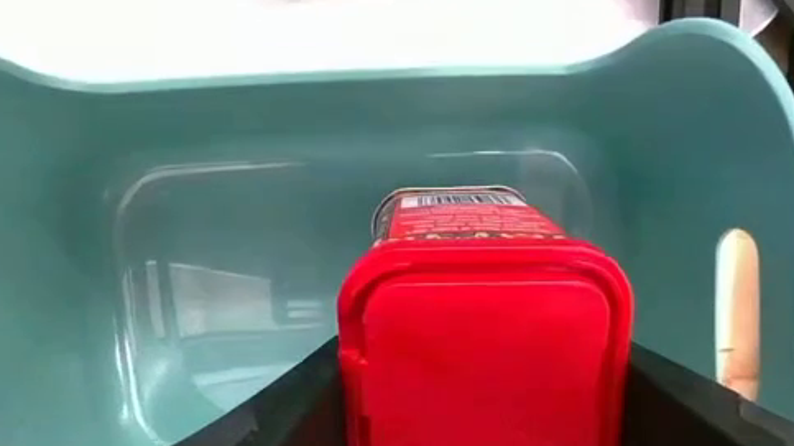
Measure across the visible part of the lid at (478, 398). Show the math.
True size ≈ 4.3 cm
Opposite edges: (347, 398), (620, 398)
Size in pixels = 620 - 347 = 273 px
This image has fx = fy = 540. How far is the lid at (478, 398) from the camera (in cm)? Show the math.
Distance from the camera = focal length * true size / size in pixels = 540 * 4.3 / 273 = 8.5 cm
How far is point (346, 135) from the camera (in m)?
0.18
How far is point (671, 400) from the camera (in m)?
0.07
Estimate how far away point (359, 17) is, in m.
0.18
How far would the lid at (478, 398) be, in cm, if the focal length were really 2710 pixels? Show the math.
Distance from the camera = focal length * true size / size in pixels = 2710 * 4.3 / 273 = 42.7 cm
